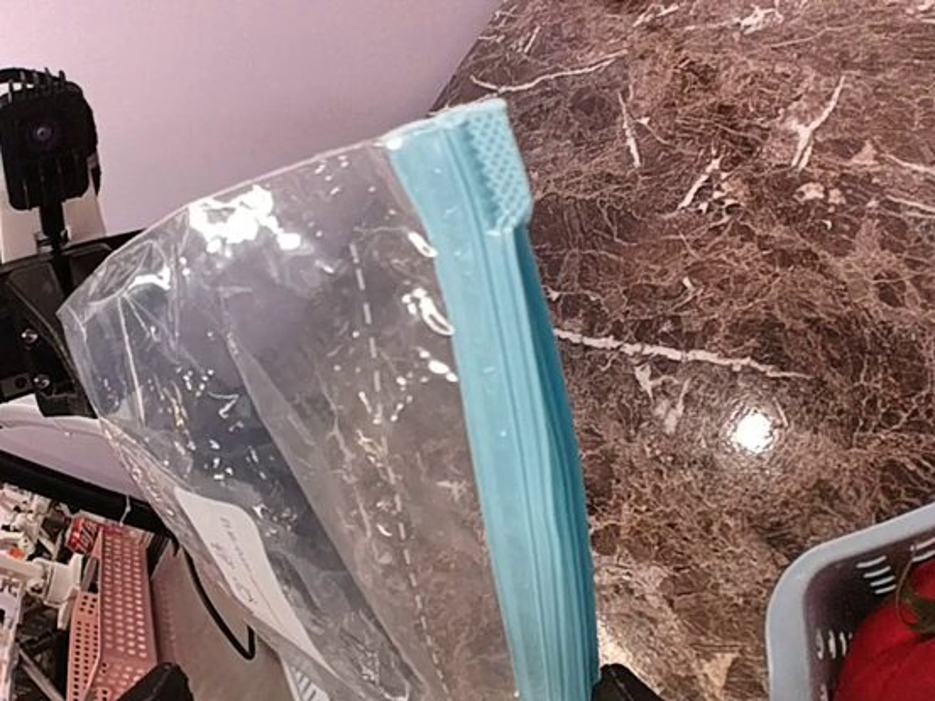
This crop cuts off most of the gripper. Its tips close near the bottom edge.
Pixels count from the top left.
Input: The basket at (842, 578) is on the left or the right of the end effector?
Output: Right.
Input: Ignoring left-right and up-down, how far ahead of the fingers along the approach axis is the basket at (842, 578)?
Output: 2.0 cm.
